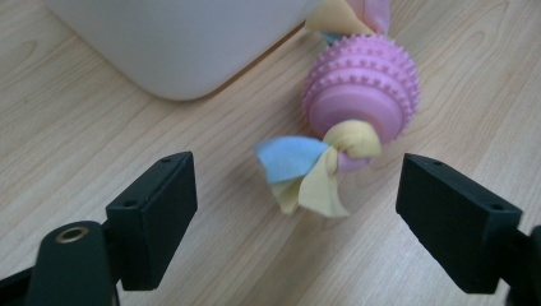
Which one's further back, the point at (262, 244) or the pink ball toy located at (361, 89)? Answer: point at (262, 244)
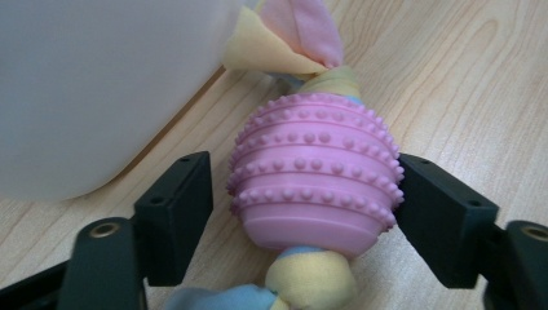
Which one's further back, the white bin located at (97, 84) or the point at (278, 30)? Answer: point at (278, 30)
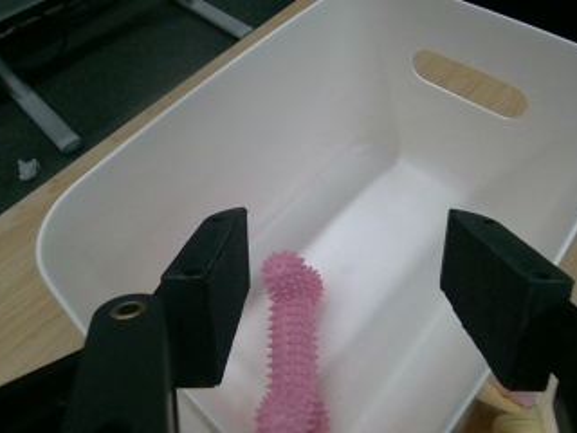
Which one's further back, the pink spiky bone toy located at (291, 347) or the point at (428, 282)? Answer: point at (428, 282)
